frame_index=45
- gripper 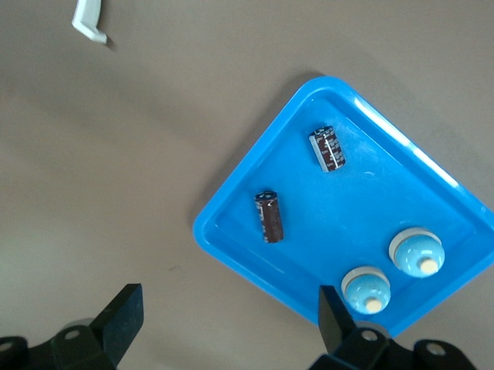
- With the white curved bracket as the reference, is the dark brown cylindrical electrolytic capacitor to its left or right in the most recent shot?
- right
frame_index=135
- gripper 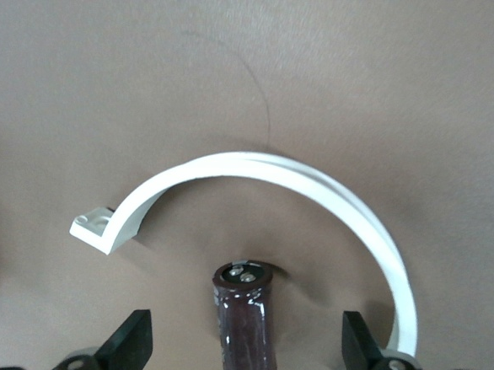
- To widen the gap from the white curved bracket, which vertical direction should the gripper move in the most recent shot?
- down
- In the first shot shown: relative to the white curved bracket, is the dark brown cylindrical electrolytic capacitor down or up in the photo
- down
